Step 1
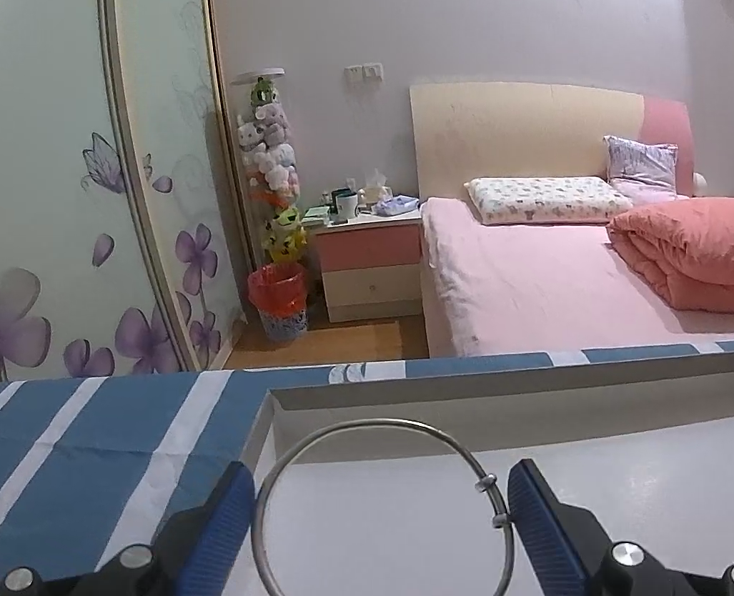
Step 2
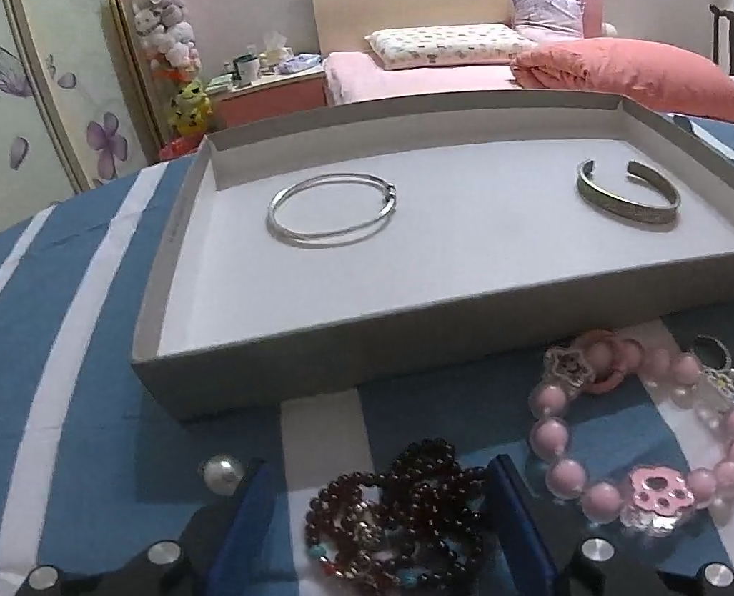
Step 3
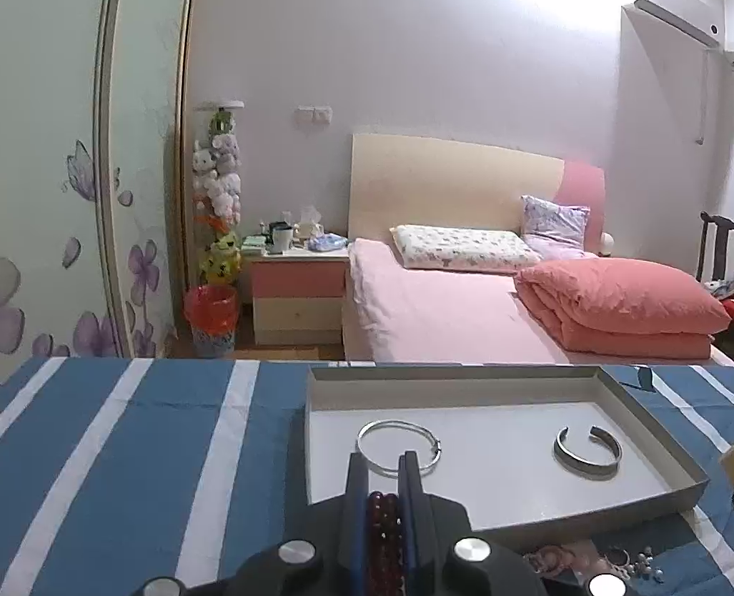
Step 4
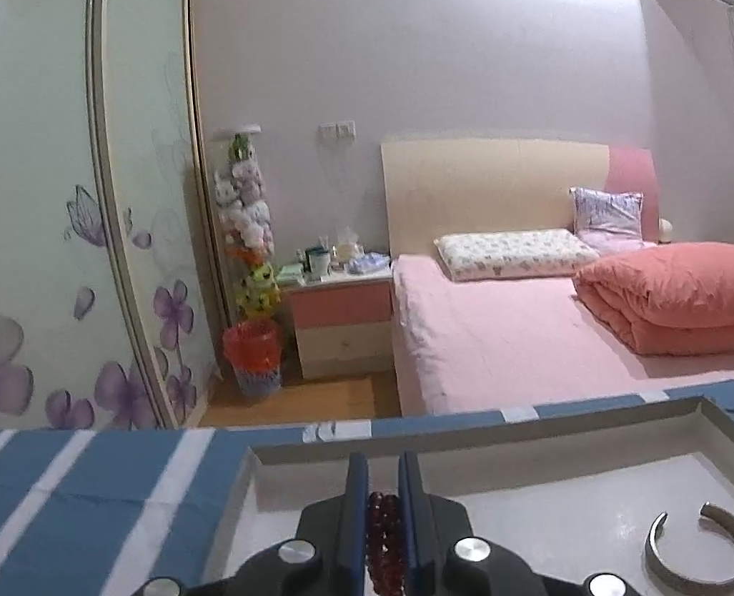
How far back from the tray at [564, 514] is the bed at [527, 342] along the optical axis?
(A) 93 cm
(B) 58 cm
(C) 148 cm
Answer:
A
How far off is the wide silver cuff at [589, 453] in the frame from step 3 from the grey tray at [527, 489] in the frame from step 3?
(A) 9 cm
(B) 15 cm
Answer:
A
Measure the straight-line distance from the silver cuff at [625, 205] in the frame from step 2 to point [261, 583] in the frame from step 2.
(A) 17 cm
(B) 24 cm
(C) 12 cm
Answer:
B
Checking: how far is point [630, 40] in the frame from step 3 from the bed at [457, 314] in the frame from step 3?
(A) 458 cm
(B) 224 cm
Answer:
B
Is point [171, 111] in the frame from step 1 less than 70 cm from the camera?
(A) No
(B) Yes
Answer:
A
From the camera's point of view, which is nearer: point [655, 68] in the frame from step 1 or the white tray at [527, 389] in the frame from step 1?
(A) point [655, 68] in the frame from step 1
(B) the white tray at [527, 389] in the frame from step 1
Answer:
B
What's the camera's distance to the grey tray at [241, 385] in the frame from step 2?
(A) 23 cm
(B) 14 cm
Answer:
B
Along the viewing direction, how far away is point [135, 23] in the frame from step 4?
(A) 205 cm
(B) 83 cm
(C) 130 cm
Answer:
C
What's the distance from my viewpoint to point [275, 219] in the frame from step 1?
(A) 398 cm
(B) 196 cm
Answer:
B
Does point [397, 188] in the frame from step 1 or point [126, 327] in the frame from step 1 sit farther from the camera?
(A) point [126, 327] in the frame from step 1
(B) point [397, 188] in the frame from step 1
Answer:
B
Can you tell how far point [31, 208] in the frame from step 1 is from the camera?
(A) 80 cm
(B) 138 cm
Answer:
A
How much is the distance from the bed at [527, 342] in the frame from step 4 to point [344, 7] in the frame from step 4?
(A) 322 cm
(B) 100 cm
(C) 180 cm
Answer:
C
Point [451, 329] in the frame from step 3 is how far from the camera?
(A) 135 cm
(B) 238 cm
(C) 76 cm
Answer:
A
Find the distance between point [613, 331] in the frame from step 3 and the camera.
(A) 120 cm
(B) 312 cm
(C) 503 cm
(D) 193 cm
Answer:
A
